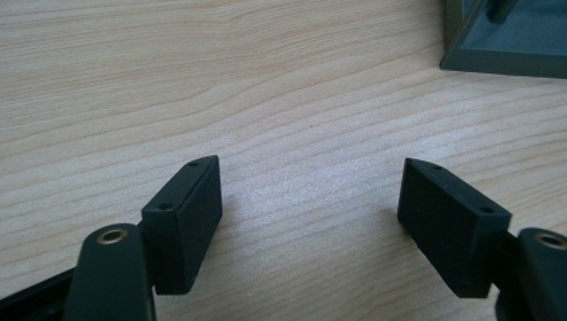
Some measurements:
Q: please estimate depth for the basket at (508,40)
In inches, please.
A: It's roughly 5.9 inches from the lens.
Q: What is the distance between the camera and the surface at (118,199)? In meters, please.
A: 0.112 meters or so.
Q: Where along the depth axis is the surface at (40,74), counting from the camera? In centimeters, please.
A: Depth: 14.1 centimeters.
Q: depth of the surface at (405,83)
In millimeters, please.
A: It's 145 millimeters away.
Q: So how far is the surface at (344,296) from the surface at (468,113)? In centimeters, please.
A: Somewhere around 10.4 centimeters.
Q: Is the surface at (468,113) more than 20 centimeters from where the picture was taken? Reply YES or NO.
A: NO
